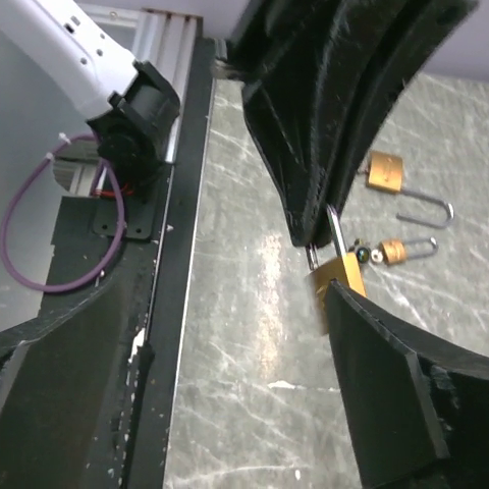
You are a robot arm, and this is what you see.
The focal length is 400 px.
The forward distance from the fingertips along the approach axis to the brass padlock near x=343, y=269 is 2.1 centimeters.
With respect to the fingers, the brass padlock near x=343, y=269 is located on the right.
